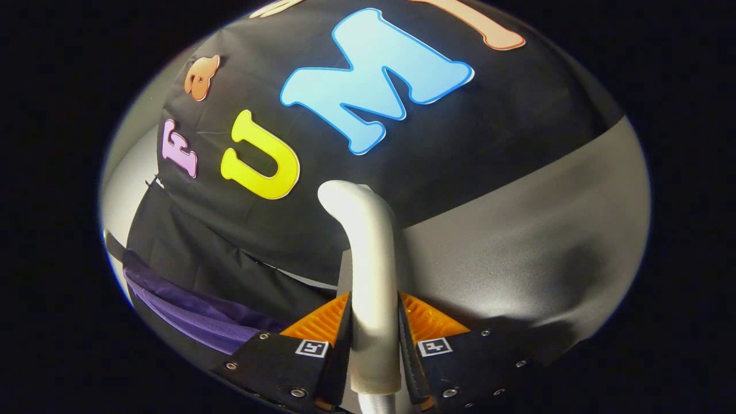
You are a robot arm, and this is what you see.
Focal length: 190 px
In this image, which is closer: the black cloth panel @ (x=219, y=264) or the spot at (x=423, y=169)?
the spot at (x=423, y=169)
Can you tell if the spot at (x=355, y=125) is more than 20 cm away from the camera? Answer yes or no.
yes
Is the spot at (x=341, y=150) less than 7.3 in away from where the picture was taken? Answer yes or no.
no
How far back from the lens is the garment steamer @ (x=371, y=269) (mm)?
about 131 mm
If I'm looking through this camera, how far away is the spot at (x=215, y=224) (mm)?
about 704 mm
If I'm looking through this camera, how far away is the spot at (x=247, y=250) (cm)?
about 79.6 cm
